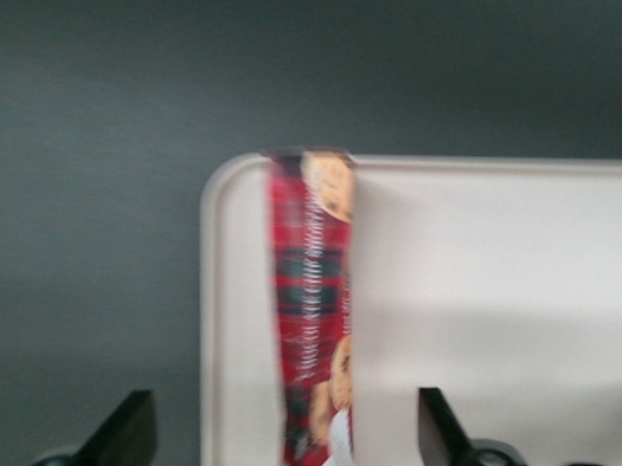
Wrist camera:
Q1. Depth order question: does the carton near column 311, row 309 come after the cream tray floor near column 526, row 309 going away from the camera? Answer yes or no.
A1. No.

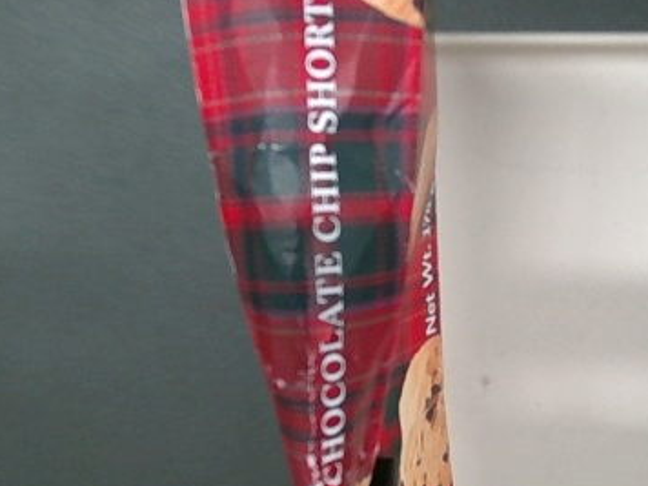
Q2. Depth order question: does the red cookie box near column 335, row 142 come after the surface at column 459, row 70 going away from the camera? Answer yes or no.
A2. No.

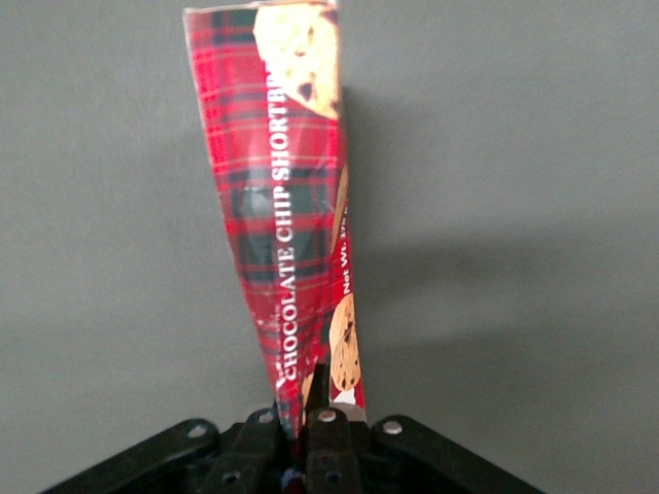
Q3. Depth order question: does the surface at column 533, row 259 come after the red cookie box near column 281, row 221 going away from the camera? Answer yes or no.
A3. Yes.

